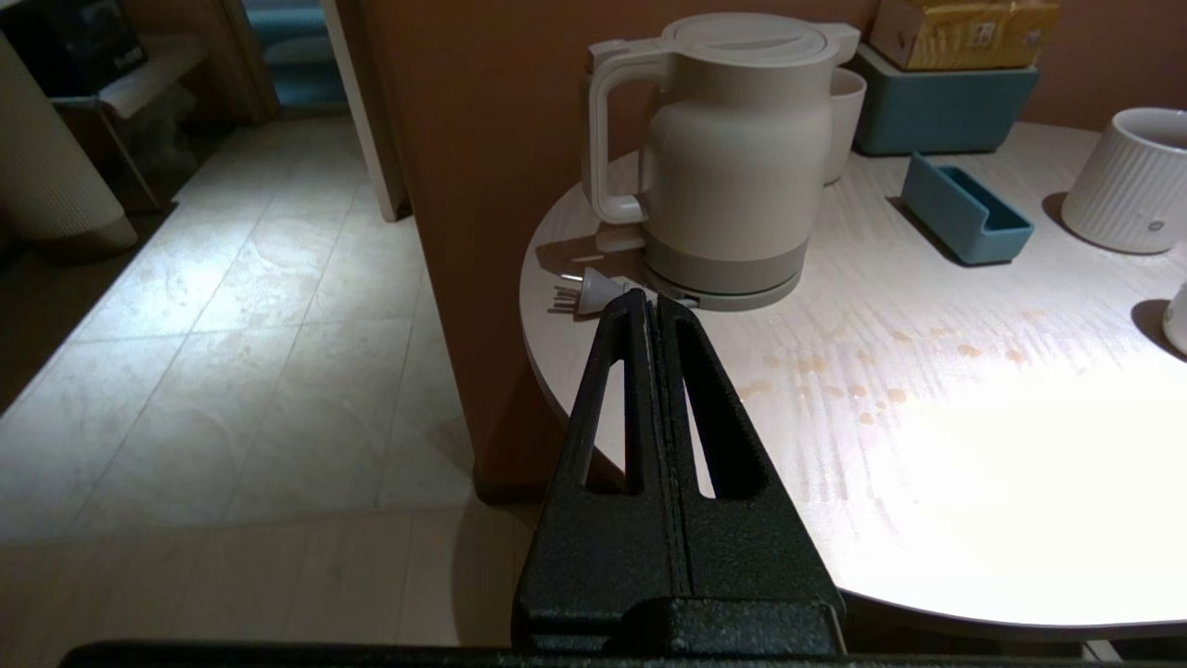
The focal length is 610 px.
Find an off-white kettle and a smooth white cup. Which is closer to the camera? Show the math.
Off-white kettle: at (723, 205), depth ≈ 42.6 cm
Smooth white cup: at (1127, 198), depth ≈ 51.1 cm
Depths: 42.6 < 51.1
Closer: off-white kettle
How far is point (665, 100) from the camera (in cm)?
42.3
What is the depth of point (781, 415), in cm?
40.6
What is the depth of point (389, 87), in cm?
67.8
